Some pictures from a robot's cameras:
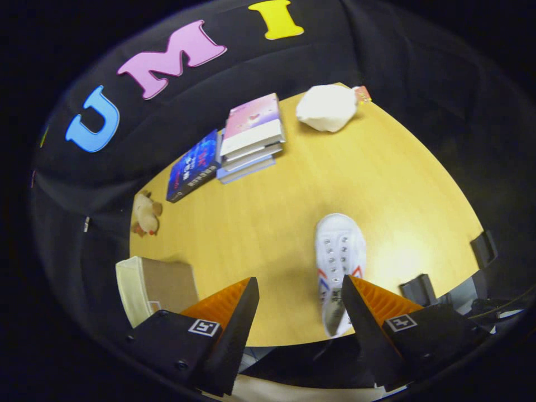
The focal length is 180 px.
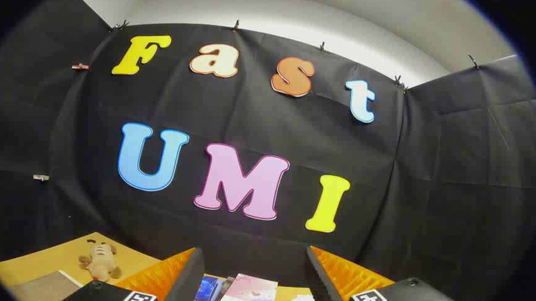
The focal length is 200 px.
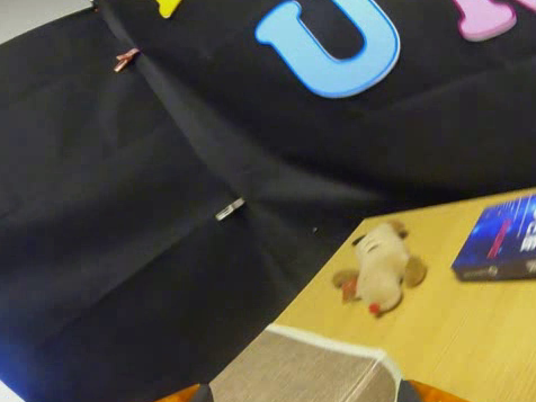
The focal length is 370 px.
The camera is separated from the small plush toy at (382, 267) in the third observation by 60.5 centimetres.
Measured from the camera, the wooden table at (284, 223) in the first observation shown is 36.9 centimetres away.
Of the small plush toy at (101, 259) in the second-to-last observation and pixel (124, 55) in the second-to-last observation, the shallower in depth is the small plush toy at (101, 259) in the second-to-last observation.
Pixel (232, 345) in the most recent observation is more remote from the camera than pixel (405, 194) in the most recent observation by 14.0 centimetres.
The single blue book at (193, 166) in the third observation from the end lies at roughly 53.5 centimetres from the camera.
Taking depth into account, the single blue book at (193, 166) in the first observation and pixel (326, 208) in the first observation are 42.5 centimetres apart.
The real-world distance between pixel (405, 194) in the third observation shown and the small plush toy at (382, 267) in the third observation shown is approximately 37.4 centimetres.
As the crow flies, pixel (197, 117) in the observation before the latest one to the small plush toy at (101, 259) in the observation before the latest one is 77.7 centimetres.
